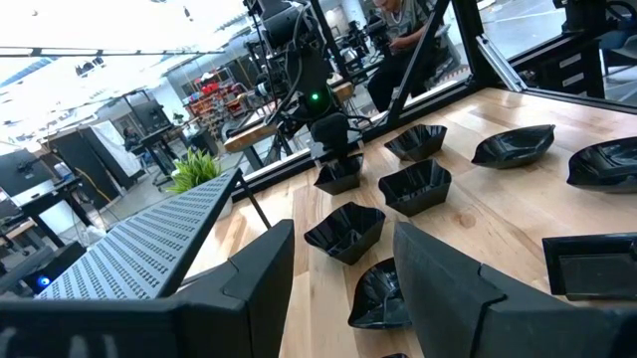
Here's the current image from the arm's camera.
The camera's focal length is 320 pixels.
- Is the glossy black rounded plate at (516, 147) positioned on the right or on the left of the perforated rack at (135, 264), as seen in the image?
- right
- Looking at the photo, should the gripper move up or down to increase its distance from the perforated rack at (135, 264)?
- up
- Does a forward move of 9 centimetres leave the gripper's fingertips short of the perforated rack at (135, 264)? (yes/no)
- yes
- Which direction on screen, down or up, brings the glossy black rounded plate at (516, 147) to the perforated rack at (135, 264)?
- down
